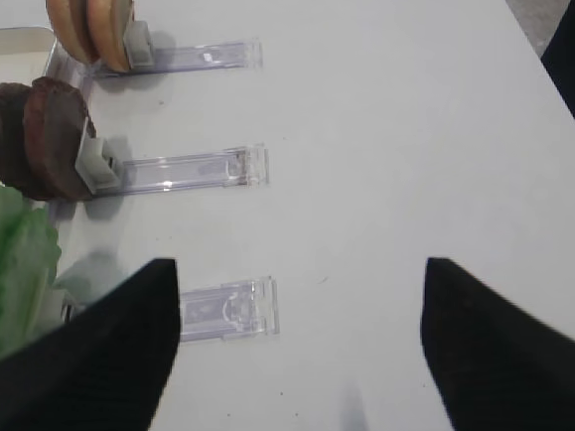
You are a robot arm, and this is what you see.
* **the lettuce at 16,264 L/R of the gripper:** left
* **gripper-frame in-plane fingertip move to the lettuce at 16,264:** left 0.149 m; down 0.064 m
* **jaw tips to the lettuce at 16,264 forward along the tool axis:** 0.122 m
